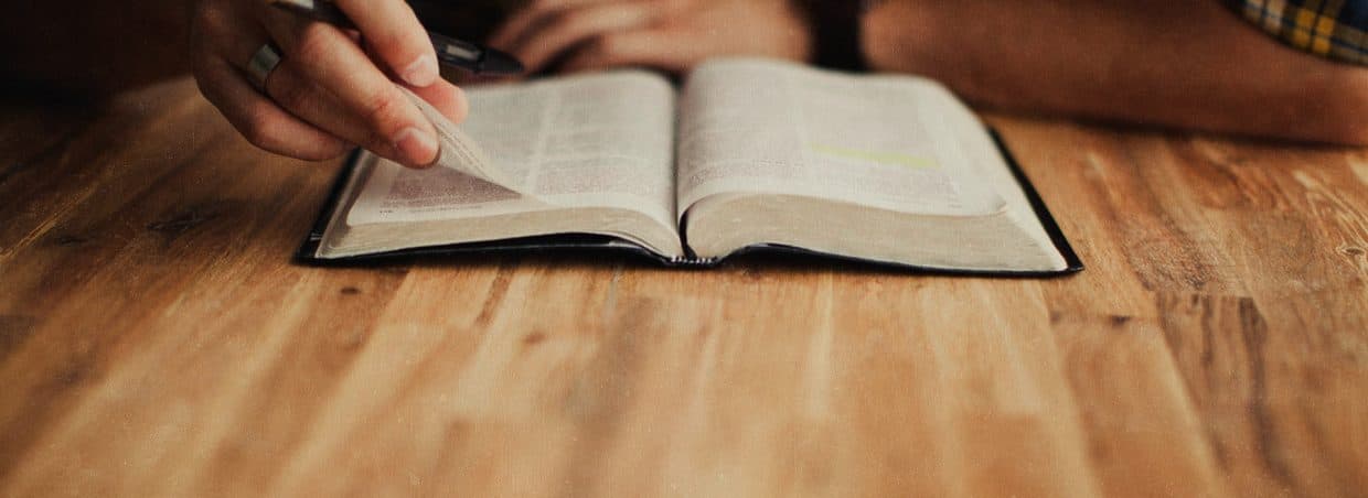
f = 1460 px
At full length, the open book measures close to 0.290 meters.
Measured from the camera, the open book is 0.609 meters away.
